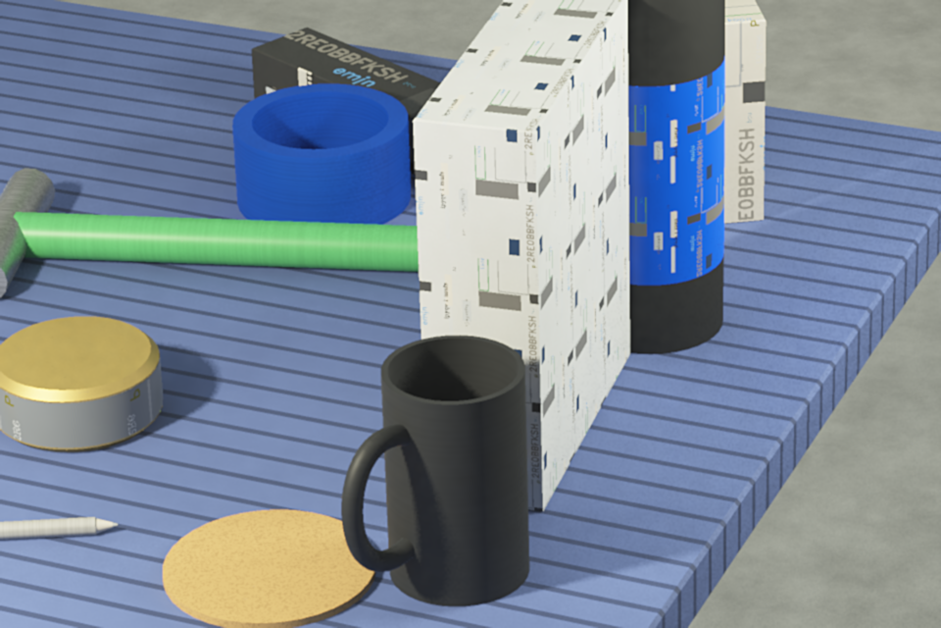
Which sits further from the lens, the mug at (448, 472) or the hammer at (187, 237)?
=> The hammer, it's more distant.
in the picture how much farther away the spot at (235, 241) is than the coaster at (265, 570)
=> Estimated 0.9 feet.
Where along the depth axis is the spot at (649, 155), counting from the camera?
=> It's roughly 5.9 feet from the lens.
What is the distance between the camera and the spot at (581, 200)?
=> Somewhere near 5.6 feet.
